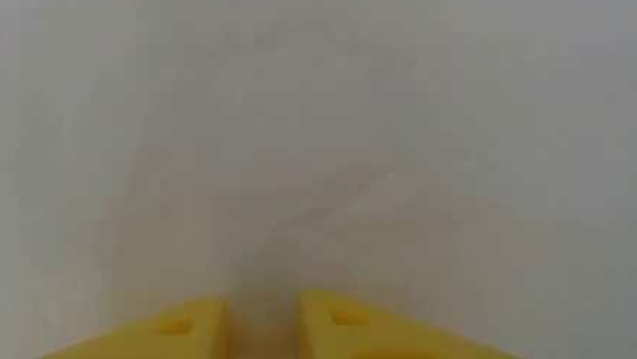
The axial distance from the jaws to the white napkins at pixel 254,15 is 2.3cm.
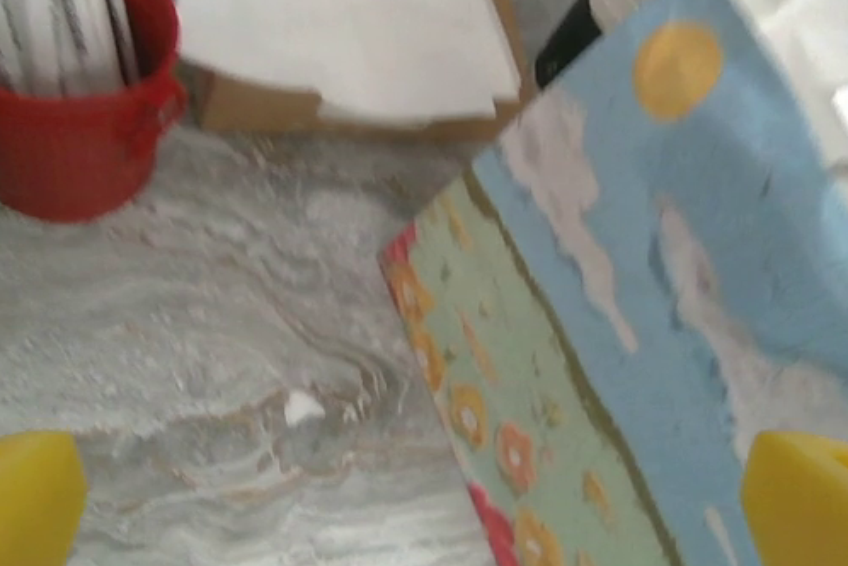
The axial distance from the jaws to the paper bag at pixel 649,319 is 12.4cm.
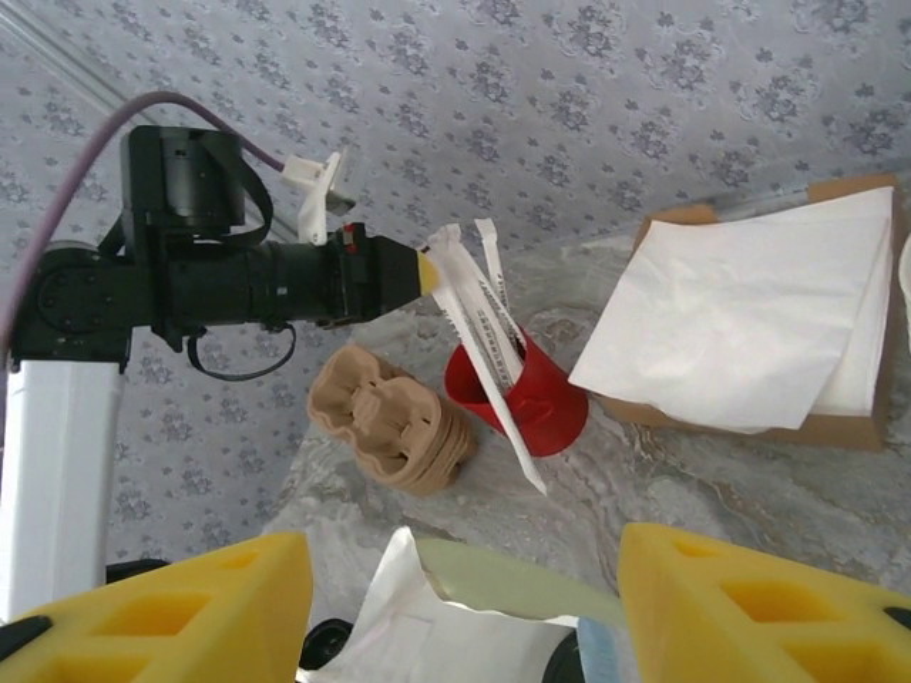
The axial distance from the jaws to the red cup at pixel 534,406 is 35.4cm.
